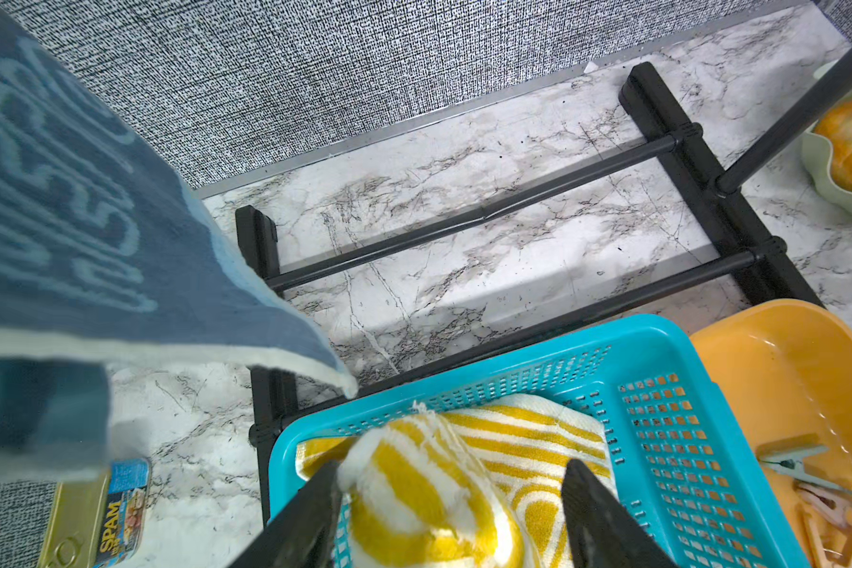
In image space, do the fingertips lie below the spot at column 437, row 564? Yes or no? No
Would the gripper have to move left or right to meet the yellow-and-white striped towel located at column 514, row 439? Right
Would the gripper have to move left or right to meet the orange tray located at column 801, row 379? Right
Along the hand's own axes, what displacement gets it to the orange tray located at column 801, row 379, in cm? Right: 35.0 centimeters / down: 12.6 centimeters / forward: 18.3 centimeters
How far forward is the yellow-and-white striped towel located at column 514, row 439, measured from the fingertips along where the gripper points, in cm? Approx. 12.3 centimeters
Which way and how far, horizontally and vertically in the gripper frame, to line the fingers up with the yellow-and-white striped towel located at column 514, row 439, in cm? Right: 5.6 centimeters / down: 13.4 centimeters
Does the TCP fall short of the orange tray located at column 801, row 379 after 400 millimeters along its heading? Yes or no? No
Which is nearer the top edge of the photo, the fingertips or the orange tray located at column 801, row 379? The orange tray located at column 801, row 379
